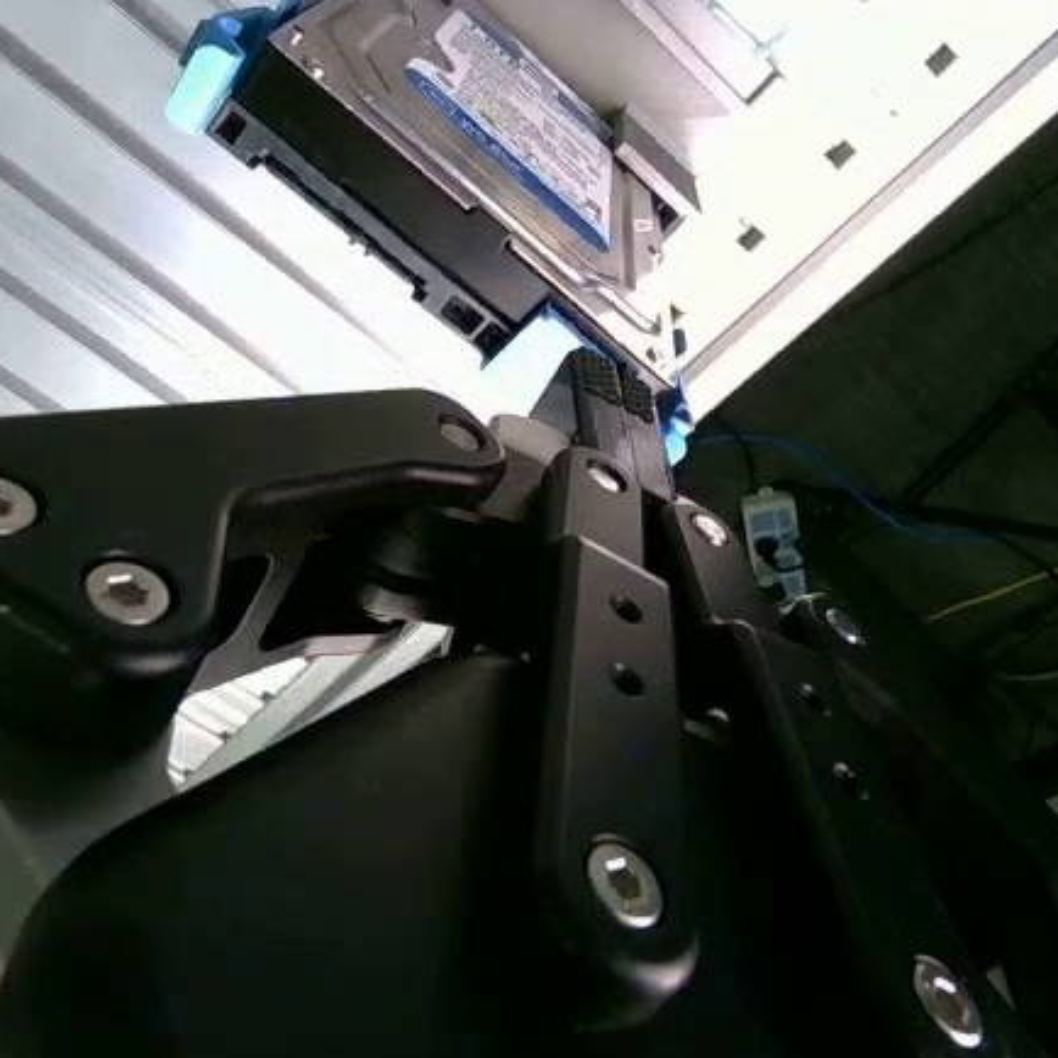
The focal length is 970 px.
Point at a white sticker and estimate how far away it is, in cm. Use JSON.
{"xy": [498, 96], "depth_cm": 23.4}
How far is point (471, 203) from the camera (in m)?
0.179
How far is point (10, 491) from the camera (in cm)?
7.4
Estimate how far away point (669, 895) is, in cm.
6.6
